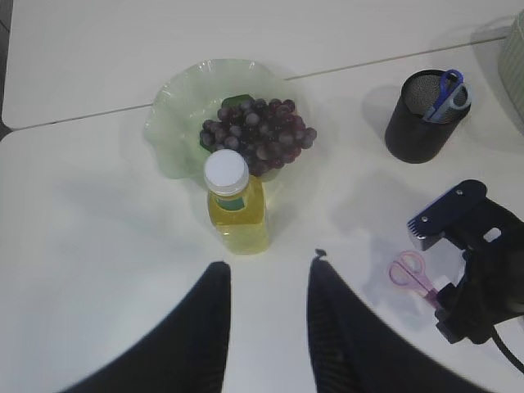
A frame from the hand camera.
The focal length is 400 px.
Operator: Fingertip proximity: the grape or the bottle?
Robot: It would be the bottle.
